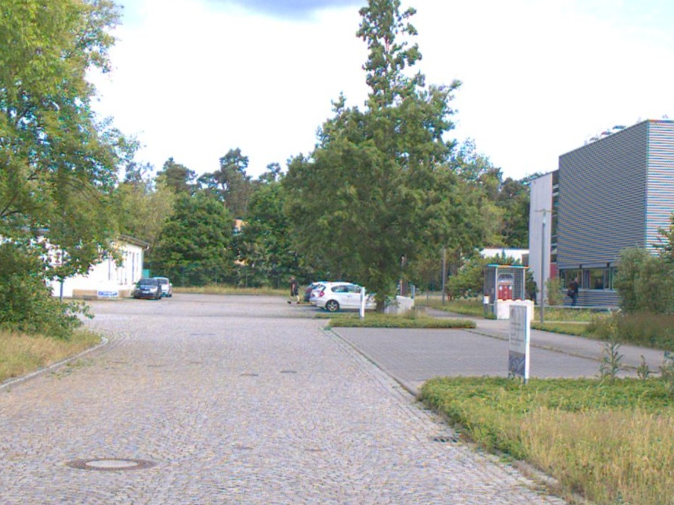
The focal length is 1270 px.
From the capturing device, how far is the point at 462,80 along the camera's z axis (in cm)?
5617

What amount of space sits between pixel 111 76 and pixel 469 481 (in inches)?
764

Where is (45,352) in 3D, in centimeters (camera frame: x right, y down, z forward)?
(-552, 181, 2380)

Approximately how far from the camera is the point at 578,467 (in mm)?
10341

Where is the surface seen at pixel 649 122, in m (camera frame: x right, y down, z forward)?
(14.07, -5.56, 57.62)

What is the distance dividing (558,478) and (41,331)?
58.4ft

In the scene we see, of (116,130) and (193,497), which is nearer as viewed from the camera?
(193,497)

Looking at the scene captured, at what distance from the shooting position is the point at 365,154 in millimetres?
52980

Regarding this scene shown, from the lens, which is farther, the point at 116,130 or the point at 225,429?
the point at 116,130

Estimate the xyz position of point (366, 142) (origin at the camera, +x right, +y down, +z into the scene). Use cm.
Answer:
(121, -440, 5363)

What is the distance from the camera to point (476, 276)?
228ft

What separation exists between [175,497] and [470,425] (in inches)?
228

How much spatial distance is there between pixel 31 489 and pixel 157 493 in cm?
98

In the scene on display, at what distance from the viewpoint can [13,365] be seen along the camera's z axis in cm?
2034

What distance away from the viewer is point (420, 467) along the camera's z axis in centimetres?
1111

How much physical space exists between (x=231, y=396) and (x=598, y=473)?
8.68 m

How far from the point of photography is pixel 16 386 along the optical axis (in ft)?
60.4

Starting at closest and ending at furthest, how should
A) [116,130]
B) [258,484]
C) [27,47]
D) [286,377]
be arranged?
[258,484] → [27,47] → [286,377] → [116,130]

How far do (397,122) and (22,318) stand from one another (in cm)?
3387

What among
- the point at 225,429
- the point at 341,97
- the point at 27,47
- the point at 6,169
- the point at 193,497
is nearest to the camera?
the point at 193,497

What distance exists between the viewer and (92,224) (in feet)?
87.3

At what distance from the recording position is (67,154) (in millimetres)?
26395

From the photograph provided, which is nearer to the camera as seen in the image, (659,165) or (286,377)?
(286,377)
